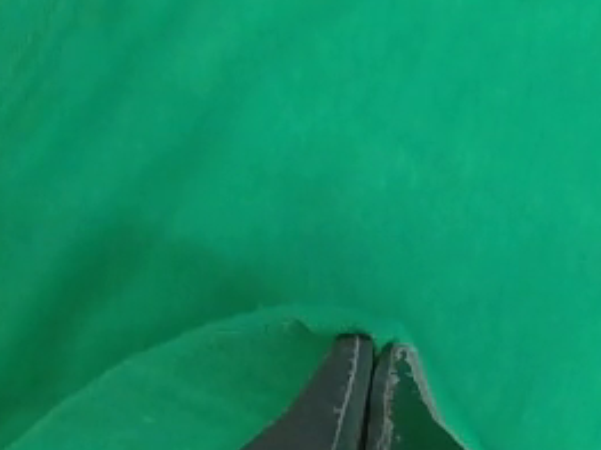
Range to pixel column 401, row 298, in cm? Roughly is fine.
I'd say 24 cm.

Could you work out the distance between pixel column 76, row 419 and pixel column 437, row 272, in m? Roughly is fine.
~0.10 m

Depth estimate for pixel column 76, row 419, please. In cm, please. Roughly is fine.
Roughly 23 cm from the viewpoint.

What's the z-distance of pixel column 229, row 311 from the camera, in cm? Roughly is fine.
Maybe 24 cm.

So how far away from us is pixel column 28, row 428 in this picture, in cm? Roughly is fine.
Somewhere near 23 cm.

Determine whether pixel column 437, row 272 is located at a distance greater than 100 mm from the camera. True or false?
true

